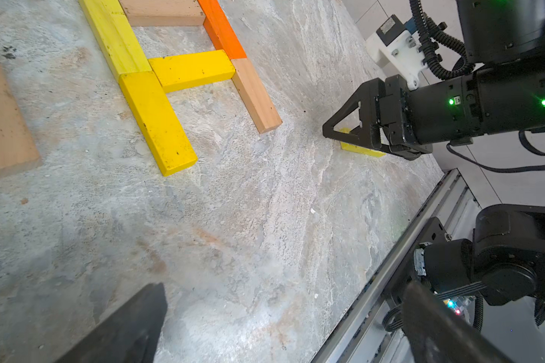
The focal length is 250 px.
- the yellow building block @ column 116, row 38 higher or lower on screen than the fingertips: Higher.
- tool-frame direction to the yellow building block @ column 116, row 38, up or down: Up.
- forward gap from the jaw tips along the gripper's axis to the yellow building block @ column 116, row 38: 18.5cm.
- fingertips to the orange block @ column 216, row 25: 29.8cm.
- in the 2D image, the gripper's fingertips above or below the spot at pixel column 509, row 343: Above.
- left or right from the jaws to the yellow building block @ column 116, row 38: Left.
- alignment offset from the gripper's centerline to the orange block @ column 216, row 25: 8.1cm left, then 7.2cm up.
